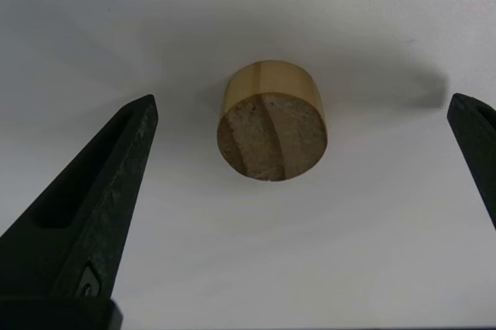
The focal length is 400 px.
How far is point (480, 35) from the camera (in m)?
0.122
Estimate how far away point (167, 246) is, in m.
0.172
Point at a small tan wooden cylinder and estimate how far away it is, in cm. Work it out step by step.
Pixel: (270, 127)
Edge pixels: (272, 60), (272, 180)
Span in pixels = 180 − 60 = 120 px
Physical span ≈ 3.7 cm
Depth = focal length × physical span / span in pixels = 400 × 3.7 / 120 = 12.3 cm
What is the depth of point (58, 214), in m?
0.079
